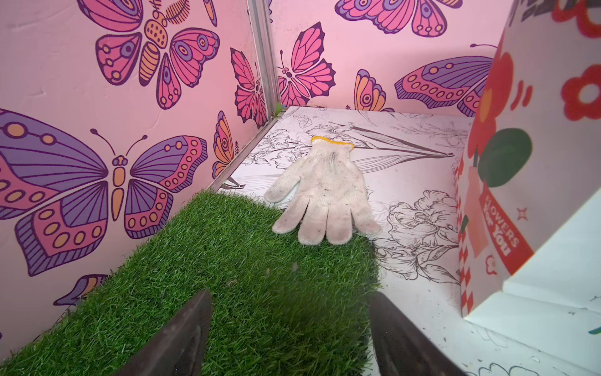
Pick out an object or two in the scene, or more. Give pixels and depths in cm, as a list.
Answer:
- paper bag (526, 163): 12.4 cm
- green grass mat (195, 277): 22.7 cm
- white glove (325, 195): 29.4 cm

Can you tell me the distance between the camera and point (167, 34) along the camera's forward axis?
0.301m

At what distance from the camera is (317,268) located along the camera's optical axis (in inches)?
8.54

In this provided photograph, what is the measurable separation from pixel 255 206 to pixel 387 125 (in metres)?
0.307

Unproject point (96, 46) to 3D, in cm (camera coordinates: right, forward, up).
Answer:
(-21.0, 23.1, 14.1)

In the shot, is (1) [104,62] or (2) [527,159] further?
(1) [104,62]

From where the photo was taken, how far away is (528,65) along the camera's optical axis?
123 millimetres

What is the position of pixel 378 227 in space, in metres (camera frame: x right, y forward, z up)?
(0.099, 0.231, -0.045)

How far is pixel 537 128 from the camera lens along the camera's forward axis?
118mm

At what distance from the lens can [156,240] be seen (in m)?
0.271

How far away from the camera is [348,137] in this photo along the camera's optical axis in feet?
1.339

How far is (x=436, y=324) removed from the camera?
182 mm

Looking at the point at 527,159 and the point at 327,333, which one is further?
the point at 327,333

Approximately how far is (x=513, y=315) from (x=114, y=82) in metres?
0.434

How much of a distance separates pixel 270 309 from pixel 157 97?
0.987 ft

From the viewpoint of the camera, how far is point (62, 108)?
0.702ft

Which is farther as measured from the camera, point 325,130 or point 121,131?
point 325,130

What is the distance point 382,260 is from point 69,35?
1.271 feet
